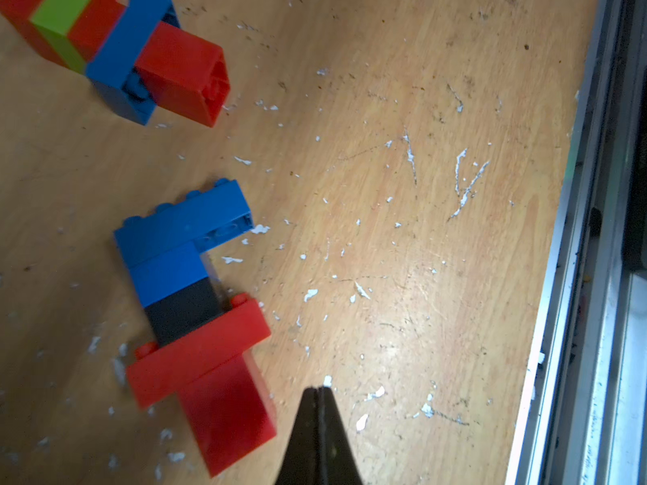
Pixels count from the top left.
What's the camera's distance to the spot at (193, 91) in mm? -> 149
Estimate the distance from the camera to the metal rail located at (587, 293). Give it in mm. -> 223
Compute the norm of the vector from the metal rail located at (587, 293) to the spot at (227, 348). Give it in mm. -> 269
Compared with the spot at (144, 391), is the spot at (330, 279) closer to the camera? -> No.
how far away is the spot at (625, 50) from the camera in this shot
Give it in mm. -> 286
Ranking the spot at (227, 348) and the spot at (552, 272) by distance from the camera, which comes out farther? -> spot at (552, 272)
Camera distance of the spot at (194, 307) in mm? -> 128
